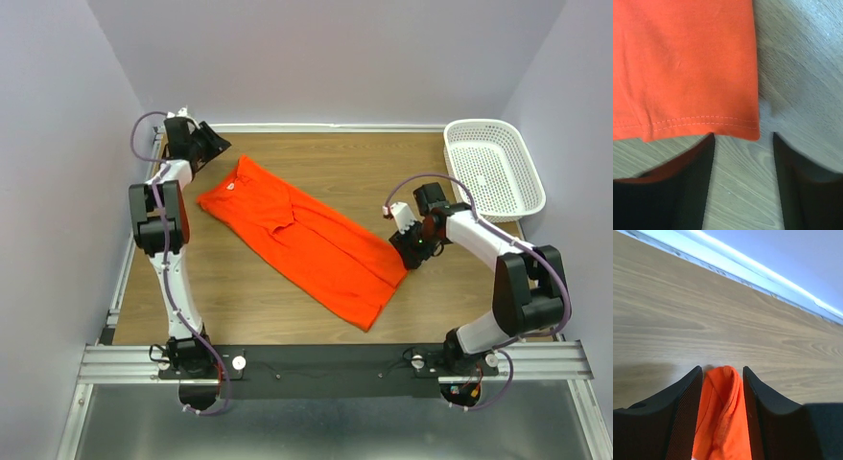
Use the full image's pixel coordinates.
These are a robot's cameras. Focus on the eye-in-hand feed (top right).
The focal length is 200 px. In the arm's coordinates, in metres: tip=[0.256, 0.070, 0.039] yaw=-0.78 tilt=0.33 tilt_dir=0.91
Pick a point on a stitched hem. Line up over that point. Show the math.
Stitched hem: pixel (688, 120)
Where the gripper would land: (744, 125)
Offset right in the picture ~ -0.045 m
Offset up in the picture ~ 0.002 m
Picture right, in the arm's axes = (cos(yaw), sin(yaw)) = (cos(-0.78), sin(-0.78)) = (0.711, -0.703)
Picture up, in the arm's axes = (-sin(yaw), cos(yaw)) = (0.703, 0.711)
Move = offset right * picture right + offset up * picture up = -0.045 * (0.711, -0.703) + 0.002 * (0.703, 0.711) = (-0.031, 0.033) m
Goal = tip + move = (0.256, 0.070) + (-0.031, 0.033) = (0.225, 0.103) m
Length of the move = sqrt((-0.031)**2 + 0.033**2) = 0.045 m
Lined up before moving (within 0.02 m)? 0.045 >= 0.02, so no
